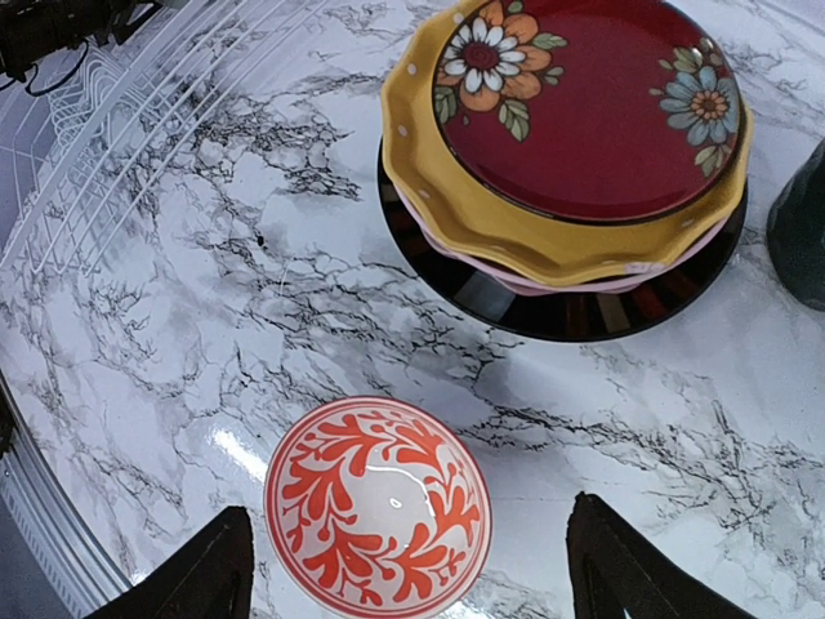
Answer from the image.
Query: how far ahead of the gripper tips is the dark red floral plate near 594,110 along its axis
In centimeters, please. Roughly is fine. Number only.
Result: 15
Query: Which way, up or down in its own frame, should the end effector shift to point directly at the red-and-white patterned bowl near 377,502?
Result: down
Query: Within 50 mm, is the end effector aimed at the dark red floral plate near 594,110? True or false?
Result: False
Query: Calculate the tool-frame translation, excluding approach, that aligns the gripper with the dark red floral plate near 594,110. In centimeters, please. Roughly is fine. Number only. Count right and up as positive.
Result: [9, 9]
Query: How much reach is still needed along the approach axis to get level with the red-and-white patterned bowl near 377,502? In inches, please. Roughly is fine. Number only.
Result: 4
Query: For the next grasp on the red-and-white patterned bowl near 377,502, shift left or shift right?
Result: left
